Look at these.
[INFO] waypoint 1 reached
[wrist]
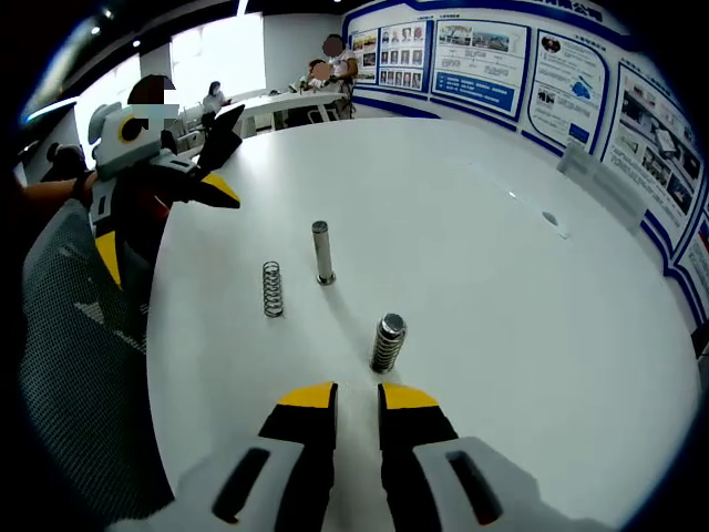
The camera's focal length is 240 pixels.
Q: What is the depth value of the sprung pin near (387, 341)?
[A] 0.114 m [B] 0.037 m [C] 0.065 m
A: A
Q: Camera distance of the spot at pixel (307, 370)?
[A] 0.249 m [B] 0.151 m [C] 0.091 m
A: B
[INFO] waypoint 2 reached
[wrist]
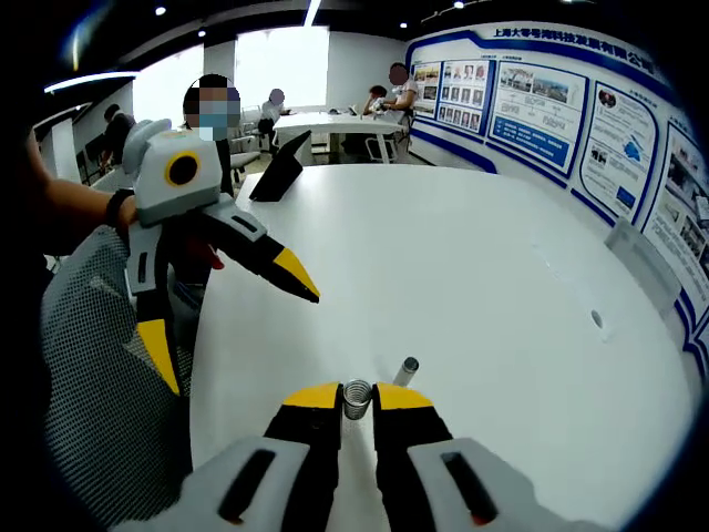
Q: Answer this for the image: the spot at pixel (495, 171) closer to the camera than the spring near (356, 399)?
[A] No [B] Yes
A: A
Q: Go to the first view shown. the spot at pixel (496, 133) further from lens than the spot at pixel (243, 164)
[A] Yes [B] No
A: A
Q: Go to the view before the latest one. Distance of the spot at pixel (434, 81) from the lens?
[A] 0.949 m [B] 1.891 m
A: B
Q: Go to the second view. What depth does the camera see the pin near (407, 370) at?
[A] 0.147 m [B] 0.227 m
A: A
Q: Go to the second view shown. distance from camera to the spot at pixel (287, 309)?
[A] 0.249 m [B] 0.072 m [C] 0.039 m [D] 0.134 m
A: A
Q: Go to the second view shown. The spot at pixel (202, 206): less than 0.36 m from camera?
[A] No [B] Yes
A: B
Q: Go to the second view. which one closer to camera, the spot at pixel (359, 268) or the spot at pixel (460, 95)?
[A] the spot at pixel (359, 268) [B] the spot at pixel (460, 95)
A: A
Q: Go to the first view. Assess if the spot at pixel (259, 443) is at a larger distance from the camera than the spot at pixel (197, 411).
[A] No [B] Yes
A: A
